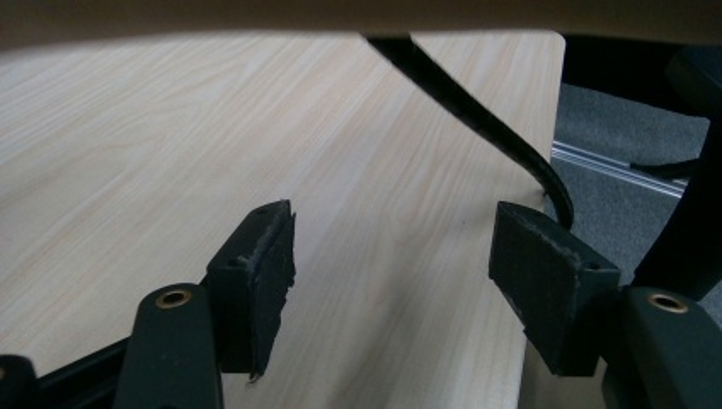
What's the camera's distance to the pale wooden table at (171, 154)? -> 0.222 meters
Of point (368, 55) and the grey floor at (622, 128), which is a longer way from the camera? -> the grey floor at (622, 128)
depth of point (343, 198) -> 0.209 meters
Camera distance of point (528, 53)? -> 0.336 meters
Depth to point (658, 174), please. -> 1.168 meters
